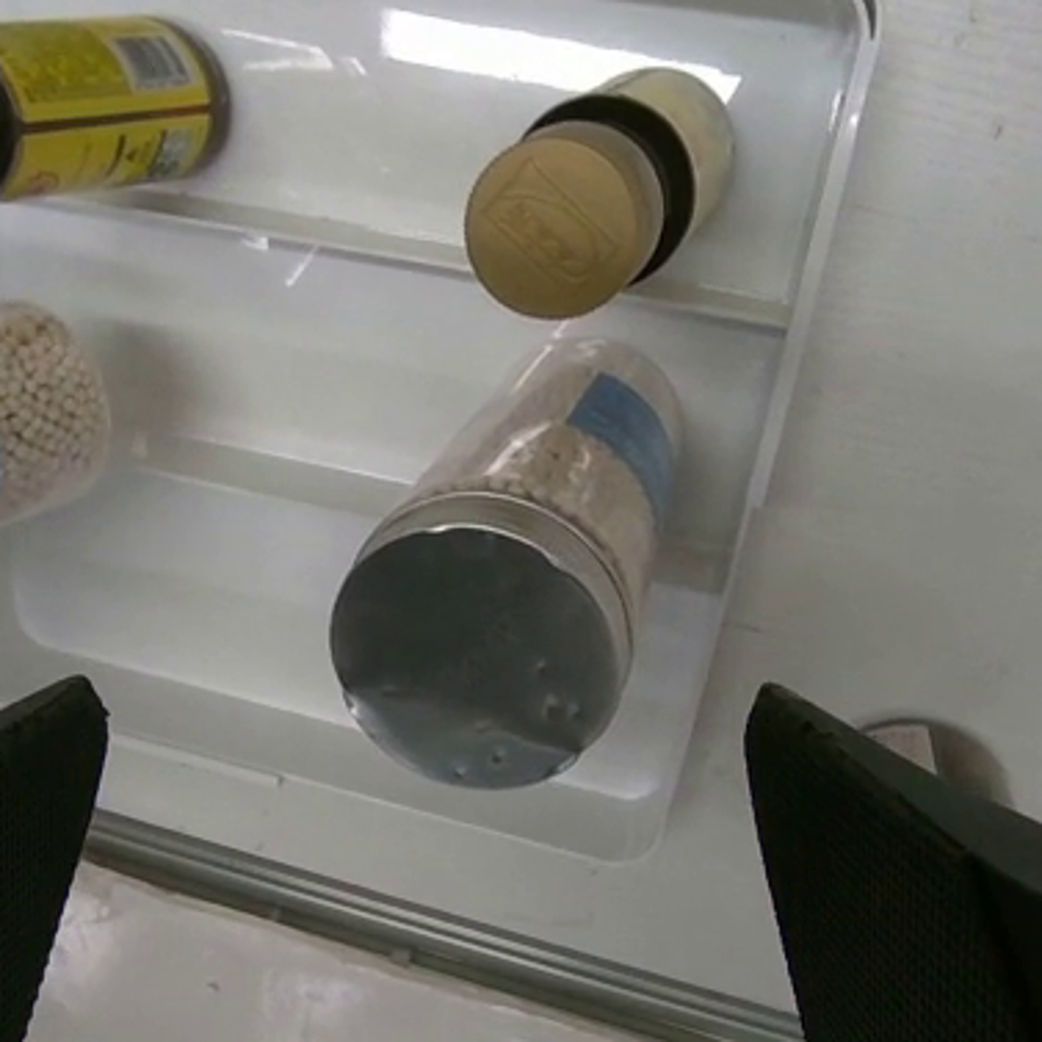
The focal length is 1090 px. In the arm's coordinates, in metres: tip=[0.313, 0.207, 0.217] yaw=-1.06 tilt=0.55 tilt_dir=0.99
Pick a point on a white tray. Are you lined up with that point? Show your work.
White tray: at (286, 319)
Spot straight below the gripper: (512, 570)
Error right in the image ≈ -0.111 m
Error up in the image ≈ 0.016 m
Image right, in the arm's axes = (cos(yaw), sin(yaw)) = (cos(-1.06), sin(-1.06)) = (0.489, -0.872)
Image up, in the arm's axes = (-sin(yaw), cos(yaw)) = (0.872, 0.489)
Move = error right * image right + error up * image up = -0.111 * (0.489, -0.872) + 0.016 * (0.872, 0.489) = (-0.040, 0.105) m
Target = tip + move = (0.313, 0.207) + (-0.040, 0.105) = (0.273, 0.312) m
Distance to move = sqrt((-0.040)^2 + 0.105^2) = 0.112 m
Lined up (within 0.02 m)? 0.112 >= 0.02, so no
